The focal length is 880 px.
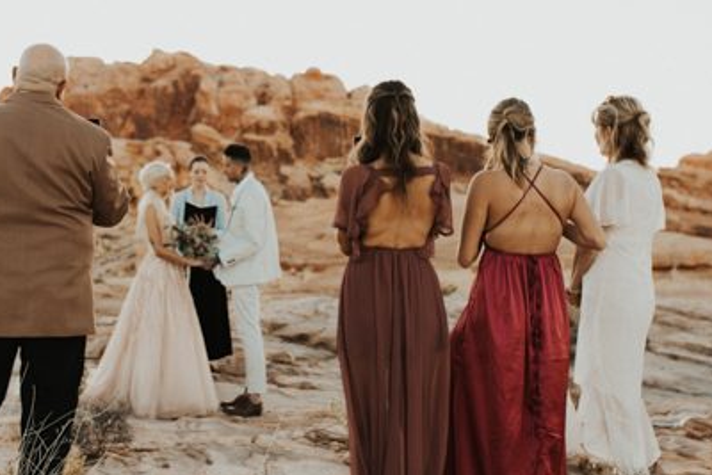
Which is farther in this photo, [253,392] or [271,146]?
[271,146]

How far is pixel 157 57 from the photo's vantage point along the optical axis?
162ft

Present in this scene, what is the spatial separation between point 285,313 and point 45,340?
9747 millimetres

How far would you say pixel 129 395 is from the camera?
7715 millimetres

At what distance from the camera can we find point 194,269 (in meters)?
8.35

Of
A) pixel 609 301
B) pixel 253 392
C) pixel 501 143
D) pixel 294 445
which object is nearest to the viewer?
pixel 501 143

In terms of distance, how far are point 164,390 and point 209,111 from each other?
130ft

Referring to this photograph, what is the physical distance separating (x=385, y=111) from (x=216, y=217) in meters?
4.52

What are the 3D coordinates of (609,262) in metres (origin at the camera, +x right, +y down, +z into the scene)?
(1.44, 0.14, 5.25)

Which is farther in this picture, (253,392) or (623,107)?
(253,392)

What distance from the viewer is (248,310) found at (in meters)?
7.90

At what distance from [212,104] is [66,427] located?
43.8m

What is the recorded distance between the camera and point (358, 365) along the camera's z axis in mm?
4184

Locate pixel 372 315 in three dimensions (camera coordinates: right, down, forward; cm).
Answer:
(7, 36, 415)

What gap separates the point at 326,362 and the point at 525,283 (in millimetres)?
7403

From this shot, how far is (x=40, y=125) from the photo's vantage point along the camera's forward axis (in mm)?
3626

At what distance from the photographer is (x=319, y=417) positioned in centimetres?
789

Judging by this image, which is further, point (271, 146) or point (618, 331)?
point (271, 146)

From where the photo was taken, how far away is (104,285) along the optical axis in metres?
18.8

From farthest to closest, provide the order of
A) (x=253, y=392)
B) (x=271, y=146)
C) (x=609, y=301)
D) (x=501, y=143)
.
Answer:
(x=271, y=146)
(x=253, y=392)
(x=609, y=301)
(x=501, y=143)

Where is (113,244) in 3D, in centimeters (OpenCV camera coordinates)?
(-725, 23, 2566)

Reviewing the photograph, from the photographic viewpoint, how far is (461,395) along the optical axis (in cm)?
461

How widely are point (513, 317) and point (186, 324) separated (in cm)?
415
